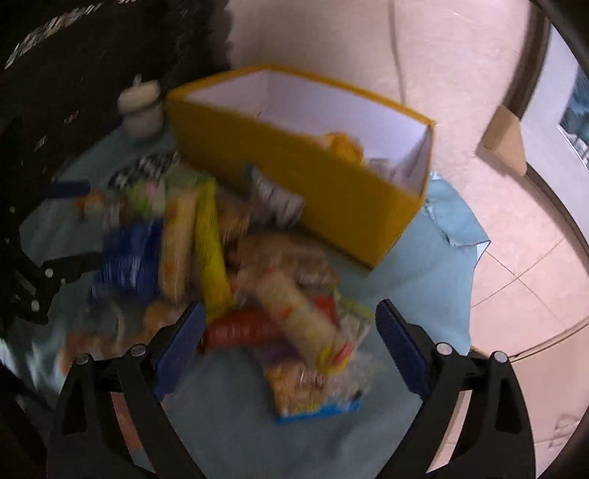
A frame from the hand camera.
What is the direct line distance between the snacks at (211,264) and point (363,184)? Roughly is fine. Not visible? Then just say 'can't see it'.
~0.14 meters
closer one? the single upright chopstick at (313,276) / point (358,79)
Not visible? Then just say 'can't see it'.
can't see it
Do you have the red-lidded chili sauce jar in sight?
no
